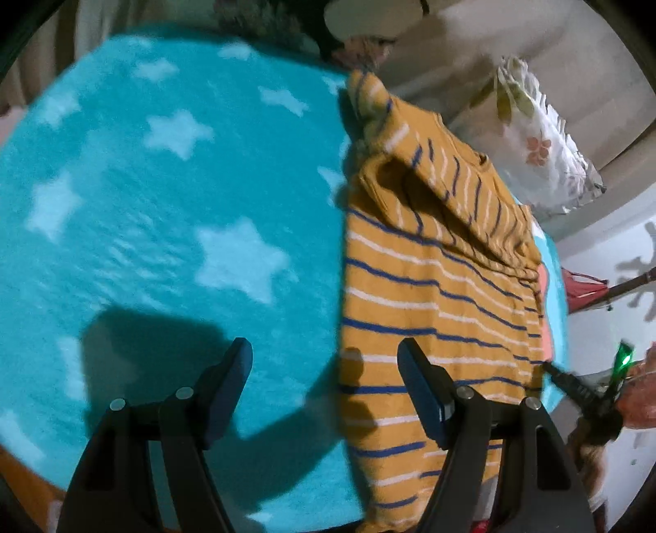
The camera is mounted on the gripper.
What's the camera depth reading for the spot at x=363, y=332? No need to be exact. around 16 cm
Which sits in front relative to the camera, the spot at x=208, y=341 or the spot at x=198, y=119? the spot at x=208, y=341
quick q: the spot at x=299, y=490 under 8 cm from the cam? Return a boolean. false
Estimate depth: the turquoise star-patterned blanket at x=164, y=185. No need to be exact. around 13 cm
In terms of depth, which comes first from the camera: the spot at x=393, y=186 or the spot at x=351, y=404? the spot at x=351, y=404
What is the direct line distance between the spot at x=439, y=260 and the turquoise star-patterned blanket at x=164, y=185? No need to be exact. around 22 cm
